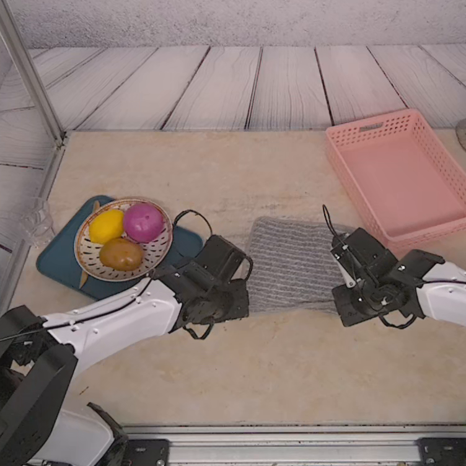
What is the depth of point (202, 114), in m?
1.233
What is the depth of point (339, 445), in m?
0.776
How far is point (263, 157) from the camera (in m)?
1.190
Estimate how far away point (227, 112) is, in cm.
122.7
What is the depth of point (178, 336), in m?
0.889
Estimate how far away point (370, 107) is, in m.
1.213
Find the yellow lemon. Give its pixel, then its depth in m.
(107, 225), 0.997 m
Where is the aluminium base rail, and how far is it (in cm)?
(205, 465), 75.9 cm
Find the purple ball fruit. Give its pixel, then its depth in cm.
(143, 221), 97.5 cm
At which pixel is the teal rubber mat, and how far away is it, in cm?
(60, 259), 99.1 cm
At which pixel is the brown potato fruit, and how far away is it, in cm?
(123, 254), 94.0 cm
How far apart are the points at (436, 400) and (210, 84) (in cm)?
82.1
